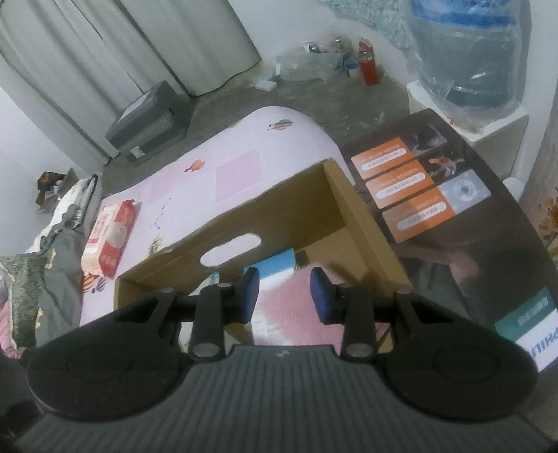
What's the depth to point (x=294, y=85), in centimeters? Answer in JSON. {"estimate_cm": 149.8}
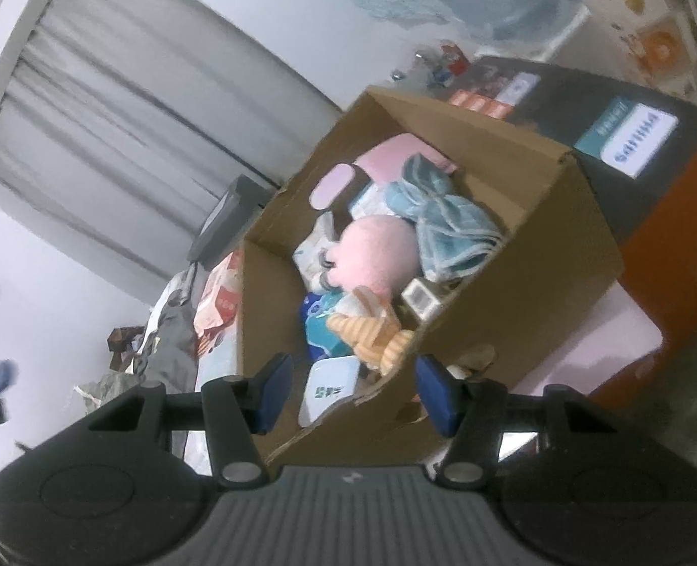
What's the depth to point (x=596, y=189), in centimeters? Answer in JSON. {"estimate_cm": 31.0}
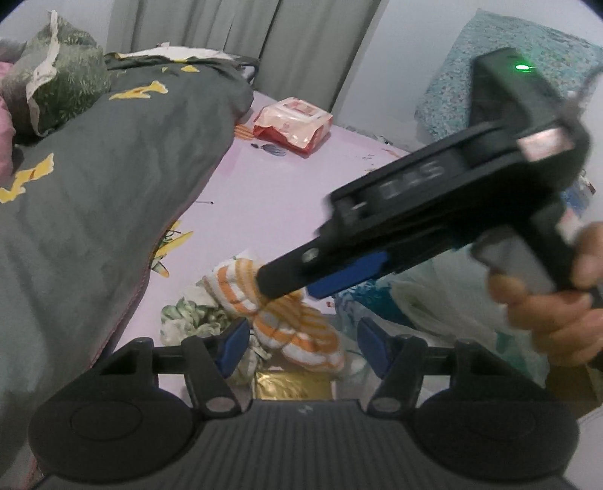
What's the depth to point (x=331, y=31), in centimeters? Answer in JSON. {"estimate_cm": 167.7}
